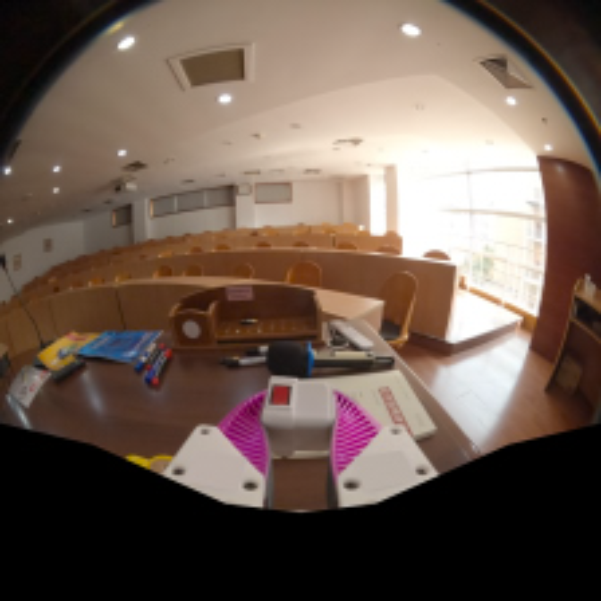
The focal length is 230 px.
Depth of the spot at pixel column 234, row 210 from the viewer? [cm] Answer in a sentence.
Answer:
The distance between the lens and the spot at pixel column 234, row 210 is 669 centimetres.
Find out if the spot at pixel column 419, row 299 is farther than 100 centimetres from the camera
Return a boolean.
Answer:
true
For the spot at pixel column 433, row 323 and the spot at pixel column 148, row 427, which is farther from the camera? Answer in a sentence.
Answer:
Between the spot at pixel column 433, row 323 and the spot at pixel column 148, row 427, the greater distance from the camera belongs to the spot at pixel column 433, row 323.
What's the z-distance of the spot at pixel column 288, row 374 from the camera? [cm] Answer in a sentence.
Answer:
The photo places the spot at pixel column 288, row 374 at a depth of 45 centimetres.
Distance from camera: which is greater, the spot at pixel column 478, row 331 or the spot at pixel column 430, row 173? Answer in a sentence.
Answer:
Ranking the spot at pixel column 478, row 331 and the spot at pixel column 430, row 173 by depth, the farther comes out as the spot at pixel column 430, row 173.
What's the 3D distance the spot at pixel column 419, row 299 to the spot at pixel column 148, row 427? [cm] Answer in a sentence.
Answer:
A straight line from the spot at pixel column 419, row 299 to the spot at pixel column 148, row 427 would be 251 centimetres long.
